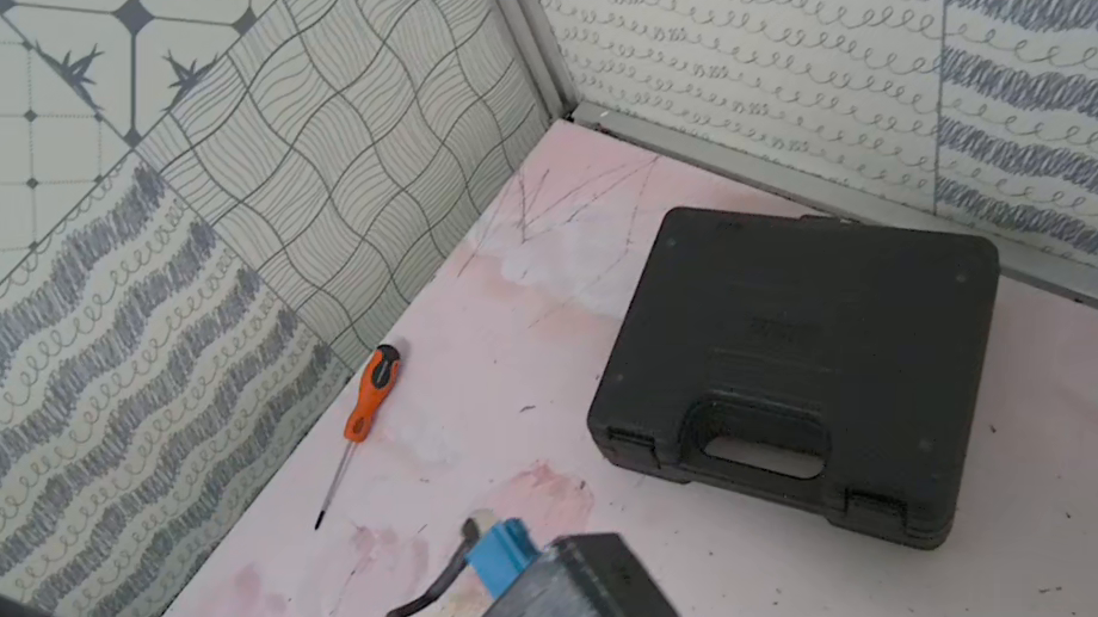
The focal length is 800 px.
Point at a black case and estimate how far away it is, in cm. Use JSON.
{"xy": [800, 331], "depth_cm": 52.5}
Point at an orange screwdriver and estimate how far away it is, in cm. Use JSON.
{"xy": [377, 381], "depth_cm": 69.7}
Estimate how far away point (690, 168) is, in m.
0.71
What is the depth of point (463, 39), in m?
0.74
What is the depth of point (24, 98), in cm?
50.2
